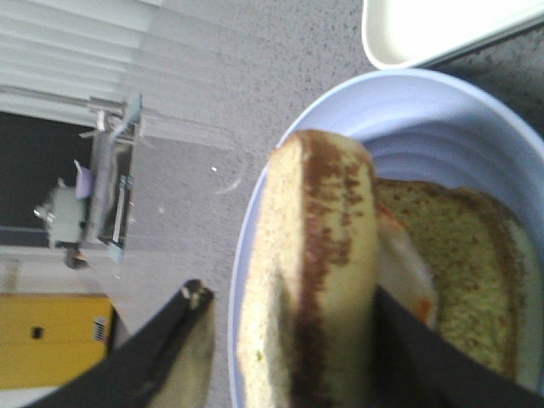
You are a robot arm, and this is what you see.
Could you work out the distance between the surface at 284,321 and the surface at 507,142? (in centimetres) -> Just about 9.4 cm.
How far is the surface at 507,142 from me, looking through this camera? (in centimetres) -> I'd estimate 13.6 cm.
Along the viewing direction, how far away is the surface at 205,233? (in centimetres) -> The surface at 205,233 sits about 43.9 cm away.
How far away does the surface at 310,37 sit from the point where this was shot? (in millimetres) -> Estimated at 296 mm.
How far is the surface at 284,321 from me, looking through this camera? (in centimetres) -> The depth is 9.8 cm.
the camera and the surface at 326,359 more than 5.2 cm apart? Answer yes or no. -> Yes
